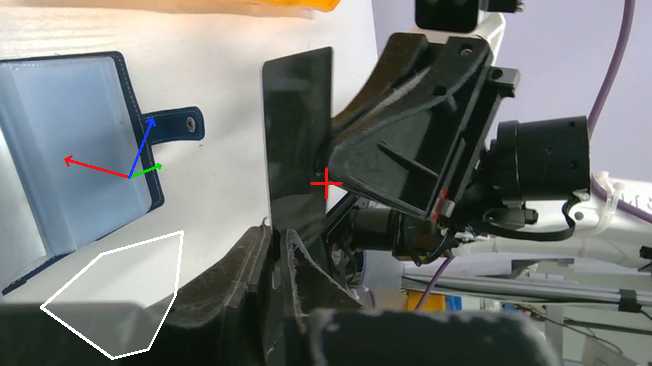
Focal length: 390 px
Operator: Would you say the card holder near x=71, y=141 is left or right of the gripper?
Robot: left
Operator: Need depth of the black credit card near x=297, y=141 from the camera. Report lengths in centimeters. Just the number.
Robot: 15.2
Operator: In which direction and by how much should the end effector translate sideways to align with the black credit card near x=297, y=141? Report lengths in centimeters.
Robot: 0.8 right
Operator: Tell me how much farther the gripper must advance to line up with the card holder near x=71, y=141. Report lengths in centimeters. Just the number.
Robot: 6.8
